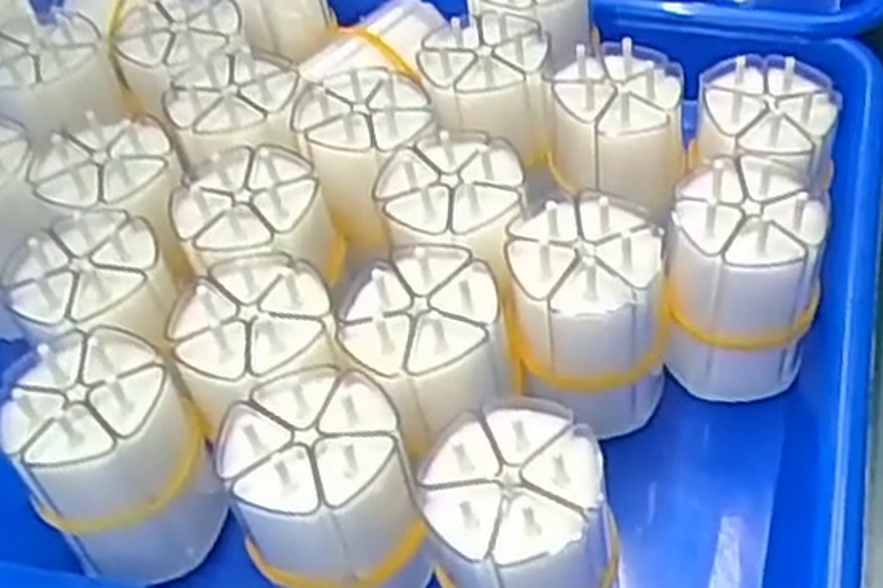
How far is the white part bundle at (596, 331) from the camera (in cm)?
28.8
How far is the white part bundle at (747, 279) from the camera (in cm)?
29.7
